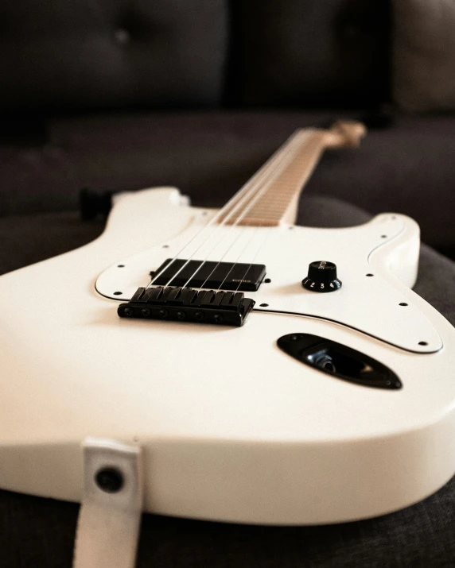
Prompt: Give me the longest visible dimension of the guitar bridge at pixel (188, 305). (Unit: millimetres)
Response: 93 millimetres

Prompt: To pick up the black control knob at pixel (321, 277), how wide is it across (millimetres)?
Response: 25 millimetres

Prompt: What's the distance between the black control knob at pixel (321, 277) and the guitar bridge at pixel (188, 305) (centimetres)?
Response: 10 centimetres

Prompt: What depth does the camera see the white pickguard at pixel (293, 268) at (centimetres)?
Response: 73 centimetres

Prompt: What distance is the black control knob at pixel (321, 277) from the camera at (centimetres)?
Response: 68 centimetres

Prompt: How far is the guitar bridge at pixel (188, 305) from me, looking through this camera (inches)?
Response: 26 inches

